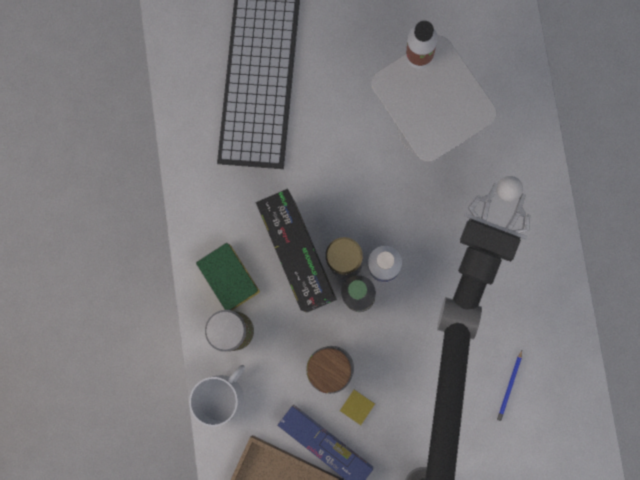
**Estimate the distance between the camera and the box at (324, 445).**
1.50 m.

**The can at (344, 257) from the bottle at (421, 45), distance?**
0.39 m.

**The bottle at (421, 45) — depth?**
1.30 m.

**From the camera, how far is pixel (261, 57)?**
1.62 m.

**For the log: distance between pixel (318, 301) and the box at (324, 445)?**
0.28 m.

